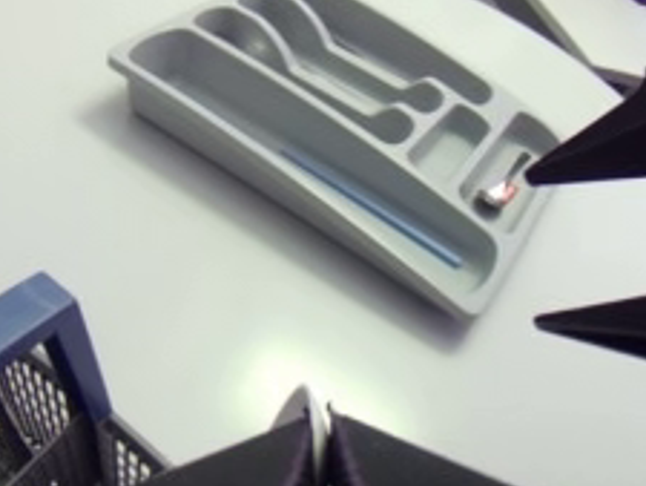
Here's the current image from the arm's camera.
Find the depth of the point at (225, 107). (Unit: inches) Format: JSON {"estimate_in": 22.5}
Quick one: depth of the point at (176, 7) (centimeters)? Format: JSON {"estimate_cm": 67.9}
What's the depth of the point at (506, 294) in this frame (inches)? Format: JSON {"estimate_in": 20.1}
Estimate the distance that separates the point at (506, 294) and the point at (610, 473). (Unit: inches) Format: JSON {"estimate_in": 6.5}
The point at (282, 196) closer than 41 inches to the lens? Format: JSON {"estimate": true}
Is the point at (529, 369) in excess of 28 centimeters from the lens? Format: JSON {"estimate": true}
